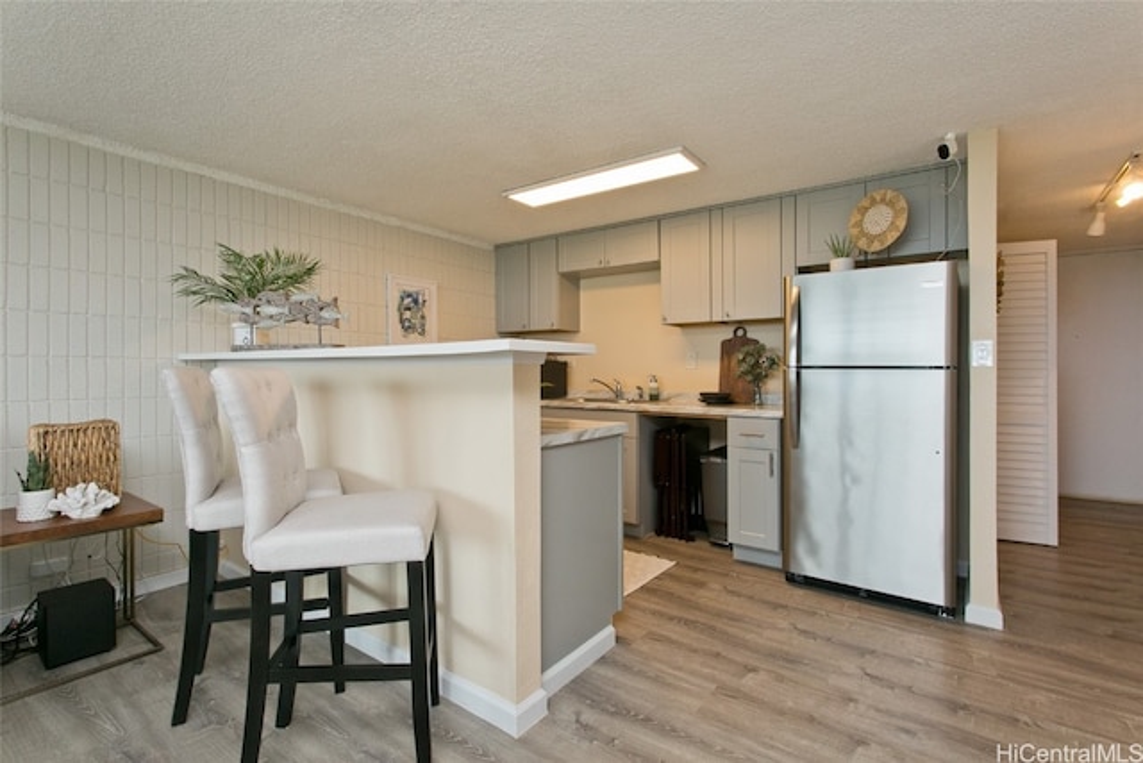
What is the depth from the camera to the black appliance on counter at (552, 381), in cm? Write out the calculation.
Opposite edges: (554, 358), (554, 399)
Real size across the line of sight ≈ 35.6 cm
Size in pixels = 399 - 358 = 41 px
Focal length ≈ 550 px
Distance from the camera = focal length * real size / size in pixels = 550 * 35.6 / 41 = 477.6 cm
